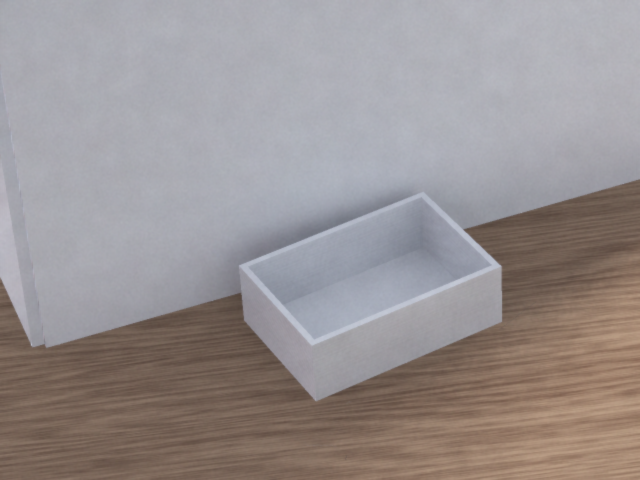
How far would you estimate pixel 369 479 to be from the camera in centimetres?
125.1

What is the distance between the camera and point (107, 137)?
1.278 m

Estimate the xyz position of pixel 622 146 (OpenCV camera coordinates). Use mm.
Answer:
(169, -52, 1411)

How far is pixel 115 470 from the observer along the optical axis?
4.153ft

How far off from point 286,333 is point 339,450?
7.2 cm

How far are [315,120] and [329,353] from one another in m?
0.126

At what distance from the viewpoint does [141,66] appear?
1.261 metres

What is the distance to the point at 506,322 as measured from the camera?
1.338 meters

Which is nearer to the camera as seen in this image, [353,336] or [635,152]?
[353,336]

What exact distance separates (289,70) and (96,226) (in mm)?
129

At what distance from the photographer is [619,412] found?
127.9 cm

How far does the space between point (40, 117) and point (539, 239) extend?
300mm

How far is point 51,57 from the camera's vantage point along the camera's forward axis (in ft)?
4.063

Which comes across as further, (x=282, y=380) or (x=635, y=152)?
(x=635, y=152)

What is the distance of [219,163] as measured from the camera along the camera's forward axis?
1314 millimetres

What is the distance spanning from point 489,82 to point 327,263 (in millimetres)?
130

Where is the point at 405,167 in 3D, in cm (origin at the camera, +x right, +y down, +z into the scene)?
(4.6, -3.9, 136.2)

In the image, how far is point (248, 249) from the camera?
4.445 ft

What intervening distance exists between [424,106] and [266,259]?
117mm

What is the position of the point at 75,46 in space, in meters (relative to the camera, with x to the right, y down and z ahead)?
(-0.120, -0.095, 1.240)
